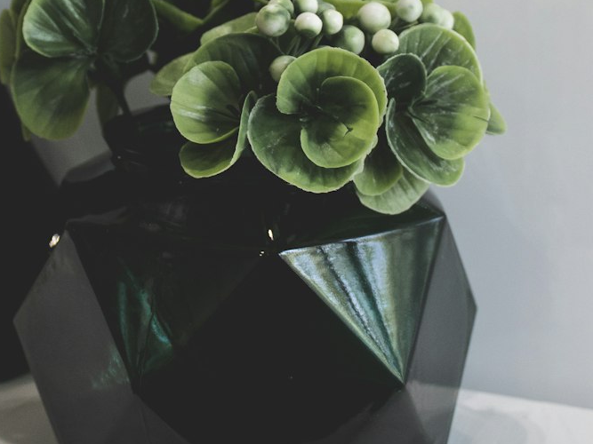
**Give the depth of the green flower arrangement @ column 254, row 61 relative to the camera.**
around 63.4 centimetres

